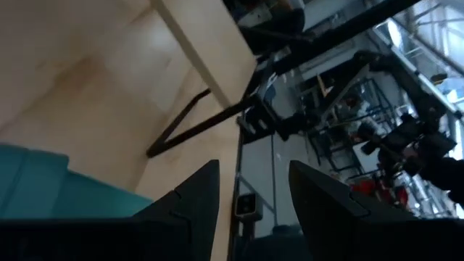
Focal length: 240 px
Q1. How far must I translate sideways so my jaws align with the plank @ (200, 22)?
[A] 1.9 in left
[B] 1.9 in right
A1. A

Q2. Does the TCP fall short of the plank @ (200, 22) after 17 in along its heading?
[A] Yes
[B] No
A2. B

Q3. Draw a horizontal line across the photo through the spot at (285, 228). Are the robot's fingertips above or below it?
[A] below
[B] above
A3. B

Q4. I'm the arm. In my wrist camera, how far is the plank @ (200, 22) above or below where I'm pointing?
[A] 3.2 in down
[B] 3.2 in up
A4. B

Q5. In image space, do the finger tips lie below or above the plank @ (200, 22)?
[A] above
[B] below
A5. B

